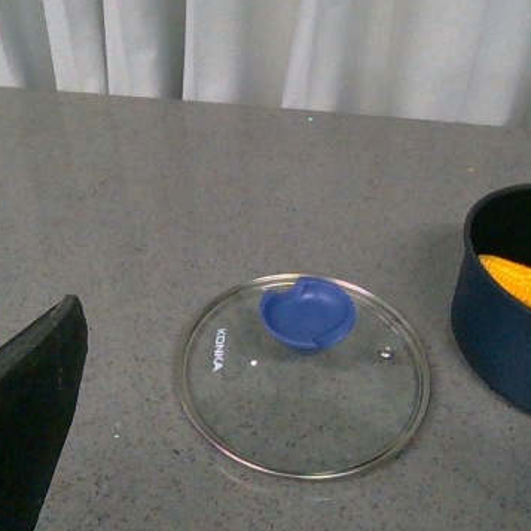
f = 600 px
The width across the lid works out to 0.17 m.
